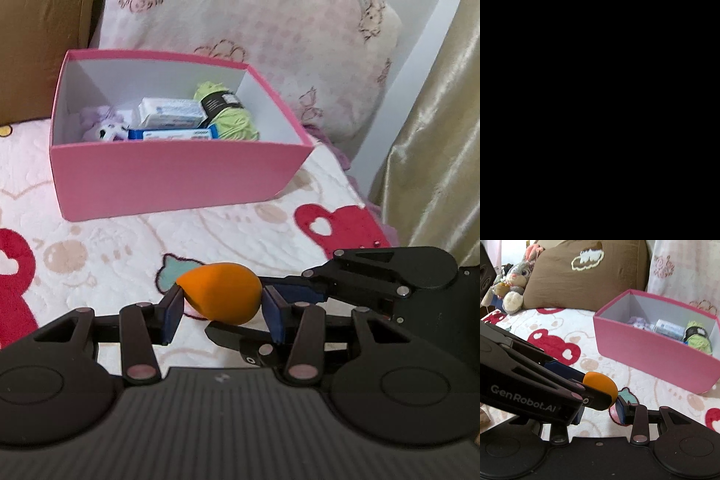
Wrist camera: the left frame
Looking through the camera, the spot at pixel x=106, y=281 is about twenty-four centimetres away.
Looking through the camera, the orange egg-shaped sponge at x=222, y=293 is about fifteen centimetres away.
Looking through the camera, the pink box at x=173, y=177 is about twenty-six centimetres away.
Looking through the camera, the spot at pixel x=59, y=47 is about twenty-three centimetres away.
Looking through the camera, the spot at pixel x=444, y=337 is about ten centimetres away.
